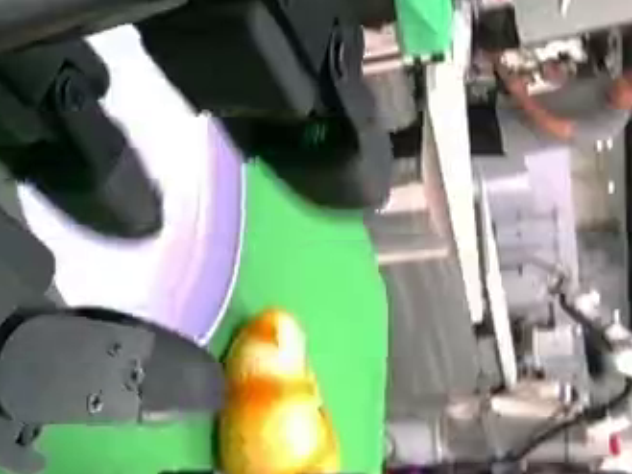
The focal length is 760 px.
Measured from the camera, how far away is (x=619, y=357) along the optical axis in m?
2.38

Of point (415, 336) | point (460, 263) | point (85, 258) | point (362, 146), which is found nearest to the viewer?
point (362, 146)

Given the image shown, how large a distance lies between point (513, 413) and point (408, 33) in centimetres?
188.3

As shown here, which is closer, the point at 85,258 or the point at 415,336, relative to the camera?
the point at 85,258

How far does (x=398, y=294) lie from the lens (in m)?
4.93

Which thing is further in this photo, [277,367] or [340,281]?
[340,281]

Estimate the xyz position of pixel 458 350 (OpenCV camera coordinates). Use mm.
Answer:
(814, 653, 4532)

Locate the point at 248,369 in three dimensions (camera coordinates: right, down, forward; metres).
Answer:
(-0.034, 0.066, 0.385)

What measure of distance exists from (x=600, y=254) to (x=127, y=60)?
5.73 metres

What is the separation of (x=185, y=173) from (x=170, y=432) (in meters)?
0.12

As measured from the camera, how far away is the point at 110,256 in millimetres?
299

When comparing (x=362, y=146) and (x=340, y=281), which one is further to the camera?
(x=340, y=281)

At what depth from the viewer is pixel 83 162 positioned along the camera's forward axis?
5.85 inches

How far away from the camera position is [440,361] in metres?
4.51

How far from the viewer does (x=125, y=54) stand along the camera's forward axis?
32.8cm

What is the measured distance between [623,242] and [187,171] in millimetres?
5669

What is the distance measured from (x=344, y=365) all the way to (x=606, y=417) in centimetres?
213.7

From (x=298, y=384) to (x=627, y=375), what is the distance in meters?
2.23

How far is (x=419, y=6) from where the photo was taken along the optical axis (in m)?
1.10

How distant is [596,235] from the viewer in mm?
5642

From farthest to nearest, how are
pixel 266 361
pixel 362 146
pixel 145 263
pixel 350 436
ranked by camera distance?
1. pixel 350 436
2. pixel 266 361
3. pixel 145 263
4. pixel 362 146

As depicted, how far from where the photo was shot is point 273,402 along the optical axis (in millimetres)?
378

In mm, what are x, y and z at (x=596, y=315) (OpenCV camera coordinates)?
(869, 243, 2460)
